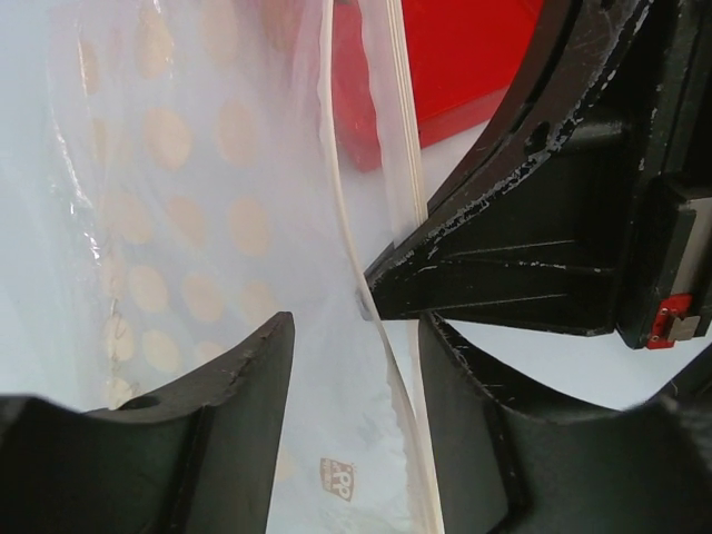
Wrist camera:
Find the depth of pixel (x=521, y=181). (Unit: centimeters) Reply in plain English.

The depth of pixel (x=521, y=181) is 12.1 centimeters.

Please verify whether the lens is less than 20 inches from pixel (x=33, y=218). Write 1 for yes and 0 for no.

1

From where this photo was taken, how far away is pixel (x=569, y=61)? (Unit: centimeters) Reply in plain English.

From where the picture was taken, pixel (x=569, y=61) is about 10.2 centimeters away.

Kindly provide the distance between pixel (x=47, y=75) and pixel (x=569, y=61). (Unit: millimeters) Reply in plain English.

Going straight from pixel (x=47, y=75) to pixel (x=569, y=61) covers 435 millimeters.

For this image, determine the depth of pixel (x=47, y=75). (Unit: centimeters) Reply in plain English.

In this image, the depth of pixel (x=47, y=75) is roughly 37.5 centimeters.

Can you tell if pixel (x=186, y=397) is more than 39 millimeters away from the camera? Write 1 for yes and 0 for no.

1

